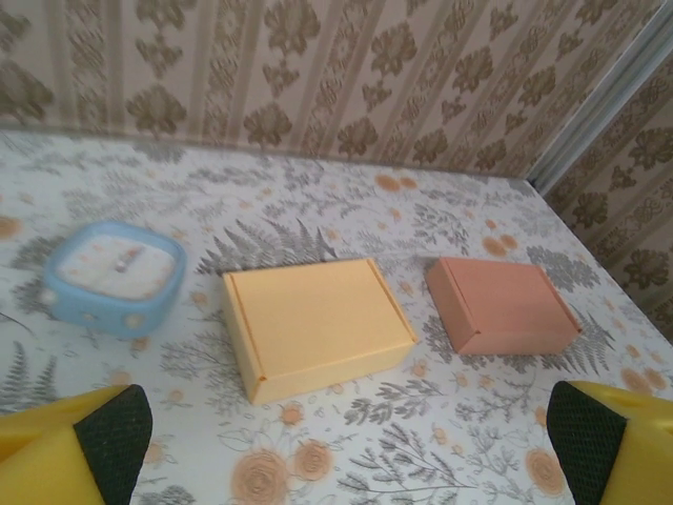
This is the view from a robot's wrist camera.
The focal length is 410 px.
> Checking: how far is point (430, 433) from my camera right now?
Roughly 35.9 cm
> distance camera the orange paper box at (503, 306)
Roughly 44.5 cm
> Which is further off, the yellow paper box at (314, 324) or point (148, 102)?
Point (148, 102)
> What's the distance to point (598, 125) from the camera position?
Roughly 72.4 cm
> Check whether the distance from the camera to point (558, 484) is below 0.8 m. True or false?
True
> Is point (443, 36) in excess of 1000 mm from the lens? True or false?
False
